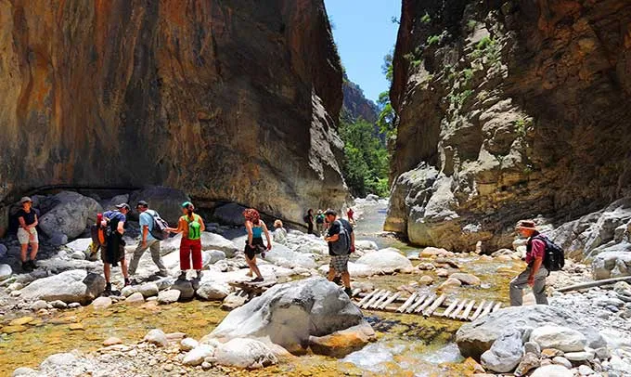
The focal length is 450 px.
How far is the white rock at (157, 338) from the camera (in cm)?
557.0
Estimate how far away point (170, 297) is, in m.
7.822
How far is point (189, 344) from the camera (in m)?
5.350
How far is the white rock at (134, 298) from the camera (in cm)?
772.7
